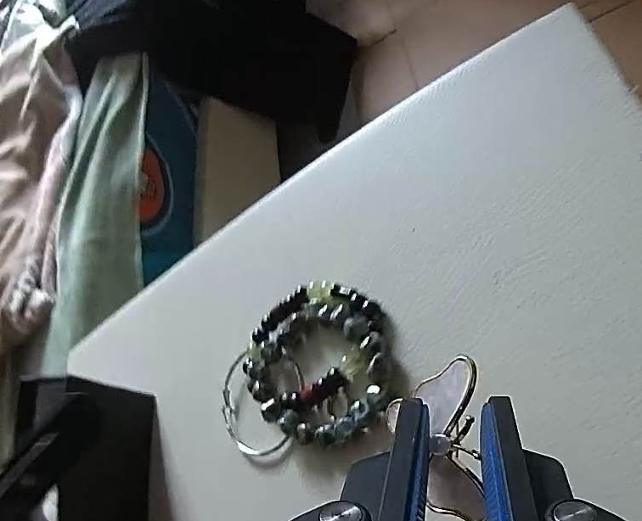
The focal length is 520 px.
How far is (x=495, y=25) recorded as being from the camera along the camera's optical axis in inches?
32.02

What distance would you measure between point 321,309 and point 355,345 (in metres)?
0.024

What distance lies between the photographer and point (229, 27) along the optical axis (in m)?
0.810

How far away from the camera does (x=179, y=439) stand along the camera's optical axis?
10.57 inches

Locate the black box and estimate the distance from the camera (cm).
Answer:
(103,462), 26.1 cm

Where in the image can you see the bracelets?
[323, 361]

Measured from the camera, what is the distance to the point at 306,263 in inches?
9.44

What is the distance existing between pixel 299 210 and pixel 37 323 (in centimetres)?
38.0

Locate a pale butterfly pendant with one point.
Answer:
(455, 382)

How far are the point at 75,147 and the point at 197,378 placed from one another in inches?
18.93

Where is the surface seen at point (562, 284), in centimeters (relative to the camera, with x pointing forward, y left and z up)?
(15.1, -7.5, -0.7)

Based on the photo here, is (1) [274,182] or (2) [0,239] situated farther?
(1) [274,182]

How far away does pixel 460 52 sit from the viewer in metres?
0.844

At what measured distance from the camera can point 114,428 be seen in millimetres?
272

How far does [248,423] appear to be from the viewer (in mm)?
234

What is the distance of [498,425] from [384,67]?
0.963 meters

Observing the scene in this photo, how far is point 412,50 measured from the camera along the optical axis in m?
0.933

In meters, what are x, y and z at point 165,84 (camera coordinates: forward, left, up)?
(0.737, 0.245, 0.260)

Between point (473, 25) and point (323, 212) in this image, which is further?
point (473, 25)

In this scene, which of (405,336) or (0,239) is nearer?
(405,336)
